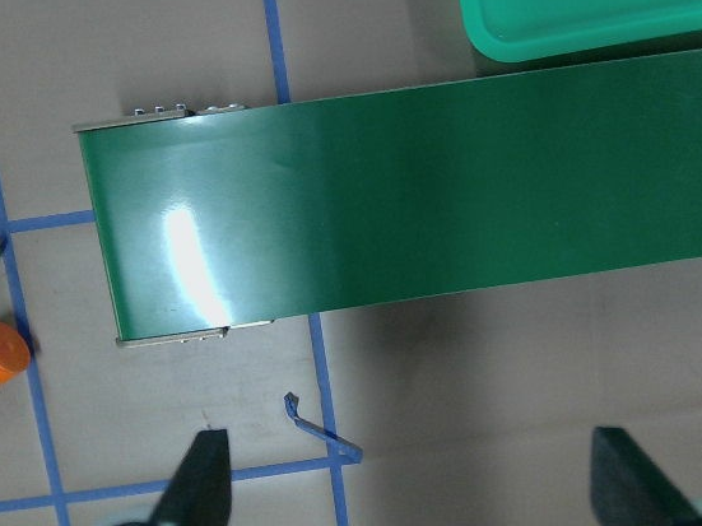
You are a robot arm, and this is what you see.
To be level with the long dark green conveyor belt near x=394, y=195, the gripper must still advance twenty-six centimetres.
